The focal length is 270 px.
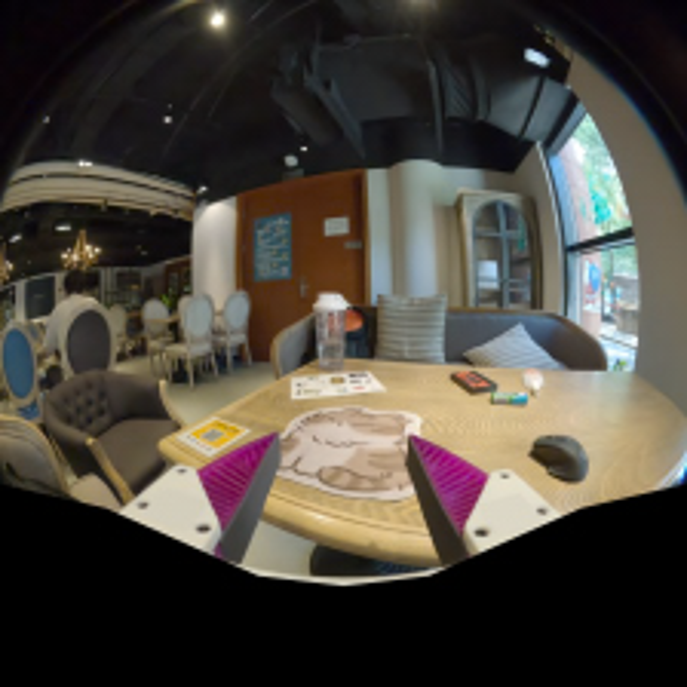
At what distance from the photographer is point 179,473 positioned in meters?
0.090

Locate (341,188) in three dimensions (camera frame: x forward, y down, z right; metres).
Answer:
(2.922, -1.893, -0.025)

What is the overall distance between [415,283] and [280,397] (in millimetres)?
2472

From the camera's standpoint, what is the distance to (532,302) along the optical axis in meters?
2.241

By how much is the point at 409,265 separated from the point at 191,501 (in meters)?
2.888

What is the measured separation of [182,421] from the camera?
3.467 ft

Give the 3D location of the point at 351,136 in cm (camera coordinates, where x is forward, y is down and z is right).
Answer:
(154.8, -152.4, 5.3)

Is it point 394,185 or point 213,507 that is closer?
point 213,507

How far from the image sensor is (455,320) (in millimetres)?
1549

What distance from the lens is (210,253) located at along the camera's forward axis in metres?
3.578

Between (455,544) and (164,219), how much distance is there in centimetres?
557.0

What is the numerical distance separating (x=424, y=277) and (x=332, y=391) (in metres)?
2.421

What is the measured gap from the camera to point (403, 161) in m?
2.423

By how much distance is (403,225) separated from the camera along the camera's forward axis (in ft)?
8.674

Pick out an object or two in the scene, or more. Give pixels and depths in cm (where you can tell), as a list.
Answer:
- dark mouse [559,455]
- printed mat [345,455]: 36.6 cm

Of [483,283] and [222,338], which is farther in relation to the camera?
[222,338]

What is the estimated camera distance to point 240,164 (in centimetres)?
275.8

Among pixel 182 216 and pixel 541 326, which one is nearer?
pixel 541 326
